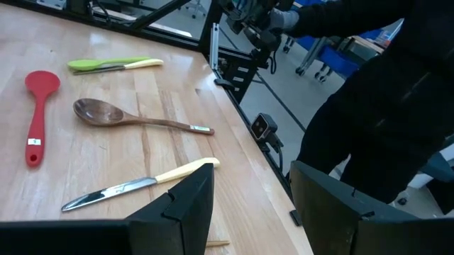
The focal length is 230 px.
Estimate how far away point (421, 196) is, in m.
2.292
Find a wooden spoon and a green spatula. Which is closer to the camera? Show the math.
Wooden spoon: at (131, 118), depth ≈ 38.0 cm
Green spatula: at (88, 64), depth ≈ 44.0 cm
Compare the depths: 38.0 < 44.0
Closer: wooden spoon
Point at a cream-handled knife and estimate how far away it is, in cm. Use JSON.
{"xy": [139, 185], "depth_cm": 29.8}
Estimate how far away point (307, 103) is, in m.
3.104
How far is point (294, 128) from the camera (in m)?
2.421
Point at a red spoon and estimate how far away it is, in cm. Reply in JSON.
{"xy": [37, 112], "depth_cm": 31.5}
